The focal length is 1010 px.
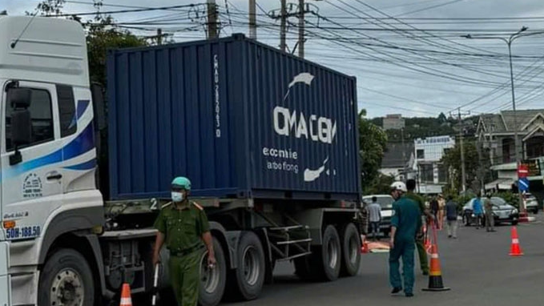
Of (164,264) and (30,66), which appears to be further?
(164,264)

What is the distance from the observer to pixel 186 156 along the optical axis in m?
14.9

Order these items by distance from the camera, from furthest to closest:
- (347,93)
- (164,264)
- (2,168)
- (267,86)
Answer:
(347,93) > (267,86) > (164,264) > (2,168)

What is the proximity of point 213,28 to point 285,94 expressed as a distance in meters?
9.32

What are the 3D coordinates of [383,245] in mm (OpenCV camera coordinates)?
(3772, 3131, 34392)

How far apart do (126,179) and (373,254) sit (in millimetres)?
14970

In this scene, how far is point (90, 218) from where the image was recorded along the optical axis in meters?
11.3

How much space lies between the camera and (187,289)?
1067 centimetres

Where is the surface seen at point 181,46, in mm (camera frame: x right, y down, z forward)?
(-1331, -1573, 14842)

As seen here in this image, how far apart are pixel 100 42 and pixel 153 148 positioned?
13.2 m

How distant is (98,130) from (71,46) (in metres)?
1.04

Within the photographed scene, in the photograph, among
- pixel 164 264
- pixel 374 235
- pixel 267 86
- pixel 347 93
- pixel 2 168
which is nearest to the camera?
pixel 2 168

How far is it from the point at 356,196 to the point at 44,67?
1028cm

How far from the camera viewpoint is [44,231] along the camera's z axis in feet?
34.2

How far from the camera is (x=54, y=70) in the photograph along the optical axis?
36.4ft

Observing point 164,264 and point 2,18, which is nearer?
point 2,18

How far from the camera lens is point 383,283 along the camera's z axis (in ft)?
57.7

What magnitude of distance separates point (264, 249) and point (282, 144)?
1.68 metres

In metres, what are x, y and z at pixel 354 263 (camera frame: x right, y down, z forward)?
(1.61, 2.14, 19.78)

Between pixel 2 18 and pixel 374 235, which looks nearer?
pixel 2 18

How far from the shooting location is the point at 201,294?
1375 cm

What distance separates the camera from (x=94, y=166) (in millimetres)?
11575

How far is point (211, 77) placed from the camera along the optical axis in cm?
1475
